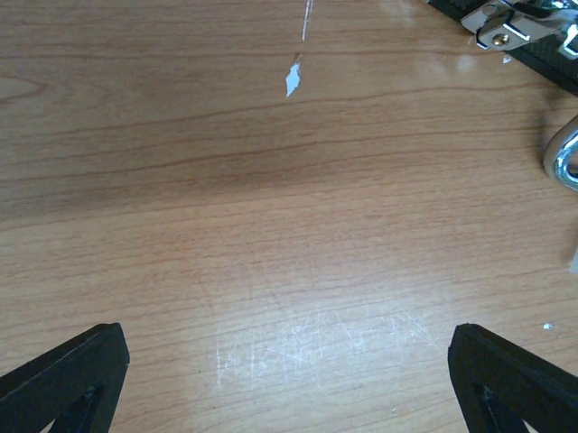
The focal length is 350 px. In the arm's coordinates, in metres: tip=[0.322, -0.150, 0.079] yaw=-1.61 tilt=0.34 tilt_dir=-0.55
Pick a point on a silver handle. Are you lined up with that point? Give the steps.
Silver handle: pixel (563, 146)
Going straight down, the gripper lands at: (263, 273)
Gap right in the picture ≈ 0.134 m
Gap up in the picture ≈ 0.057 m
Picture right, in the arm's axes = (cos(yaw), sin(yaw)) = (cos(-1.61), sin(-1.61)) = (-0.039, -0.999)
Picture up, in the arm's axes = (-sin(yaw), cos(yaw)) = (0.999, -0.039)
Move = gap right · picture right + gap up · picture up = 0.134 · (-0.039, -0.999) + 0.057 · (0.999, -0.039) = (0.052, -0.136) m
Goal = tip + move = (0.322, -0.150) + (0.052, -0.136) = (0.374, -0.286) m
Length of the move = √(0.052² + (-0.136)²) = 0.146 m
Lined up (within 0.02 m)? 0.146 ≥ 0.02, so no
